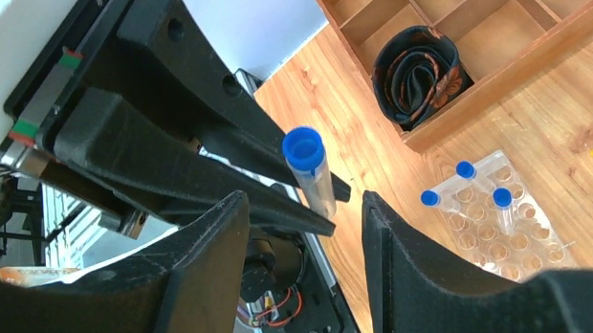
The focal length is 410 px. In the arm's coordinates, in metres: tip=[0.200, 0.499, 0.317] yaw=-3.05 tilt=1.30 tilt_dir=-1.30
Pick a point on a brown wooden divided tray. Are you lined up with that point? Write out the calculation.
Brown wooden divided tray: at (517, 10)
Where the gripper would land if lowered straight down: (305, 199)
Gap right in the image ≈ 0.069 m
Gap up in the image ≈ 0.248 m
Image right, in the arm's axes = (cos(yaw), sin(yaw)) = (cos(-3.05), sin(-3.05)) = (-0.996, -0.091)
Image up, in the arm's axes = (-sin(yaw), cos(yaw)) = (0.091, -0.996)
Move = gap right × image right + gap up × image up = 0.069 × (-0.996, -0.091) + 0.248 × (0.091, -0.996) = (-0.046, -0.253) m
Target = tip + move = (0.200, 0.499) + (-0.046, -0.253) = (0.154, 0.246) m
Distance to move = √((-0.046)² + (-0.253)²) = 0.257 m
Lined up (within 0.02 m)? 0.257 ≥ 0.02, so no
